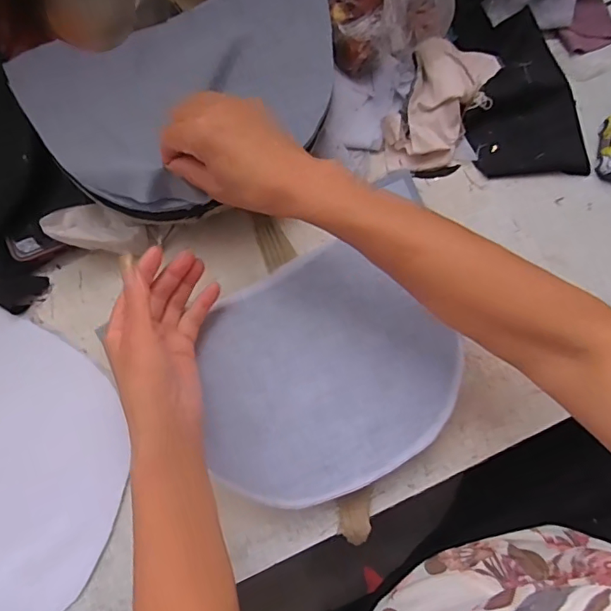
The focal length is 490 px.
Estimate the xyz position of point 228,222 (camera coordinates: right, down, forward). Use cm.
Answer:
(-7.4, -7.8, 46.4)

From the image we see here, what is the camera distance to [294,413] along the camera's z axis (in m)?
0.390

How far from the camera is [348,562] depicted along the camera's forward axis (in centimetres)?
74.5

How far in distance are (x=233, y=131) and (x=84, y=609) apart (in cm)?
38.3

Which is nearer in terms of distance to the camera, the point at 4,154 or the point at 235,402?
the point at 235,402

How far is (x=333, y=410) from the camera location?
0.389 m

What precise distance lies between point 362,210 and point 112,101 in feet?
0.803

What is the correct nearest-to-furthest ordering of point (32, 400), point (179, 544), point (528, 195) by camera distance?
point (179, 544) < point (32, 400) < point (528, 195)

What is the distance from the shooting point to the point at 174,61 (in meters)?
0.412

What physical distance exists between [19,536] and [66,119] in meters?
0.354

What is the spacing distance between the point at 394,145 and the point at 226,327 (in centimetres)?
23.9

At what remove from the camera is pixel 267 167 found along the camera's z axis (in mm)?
323

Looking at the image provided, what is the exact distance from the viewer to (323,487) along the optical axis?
0.379m

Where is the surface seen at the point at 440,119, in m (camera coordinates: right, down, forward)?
(0.128, -0.177, 0.477)

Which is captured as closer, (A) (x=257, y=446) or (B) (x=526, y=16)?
(A) (x=257, y=446)

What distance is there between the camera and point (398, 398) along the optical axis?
0.390 m

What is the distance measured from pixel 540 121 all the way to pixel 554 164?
0.046 metres

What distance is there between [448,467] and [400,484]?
0.141 ft

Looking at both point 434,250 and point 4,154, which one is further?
point 4,154

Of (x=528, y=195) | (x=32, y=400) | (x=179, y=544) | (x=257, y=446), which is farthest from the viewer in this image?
(x=528, y=195)

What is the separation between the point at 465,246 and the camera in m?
0.320

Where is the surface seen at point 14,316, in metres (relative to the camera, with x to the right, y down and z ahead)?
(-0.266, 0.010, 0.438)

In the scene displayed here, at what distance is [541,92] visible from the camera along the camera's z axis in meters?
0.495
